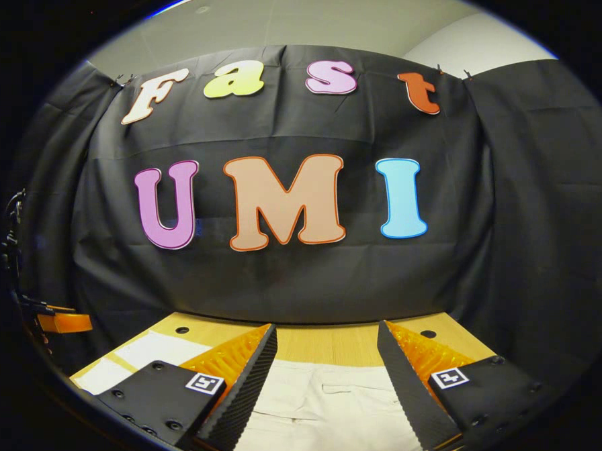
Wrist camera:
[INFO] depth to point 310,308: 64 centimetres
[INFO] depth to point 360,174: 60 centimetres
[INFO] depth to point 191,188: 58 centimetres
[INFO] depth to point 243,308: 64 centimetres
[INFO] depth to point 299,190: 59 centimetres
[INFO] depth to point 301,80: 61 centimetres
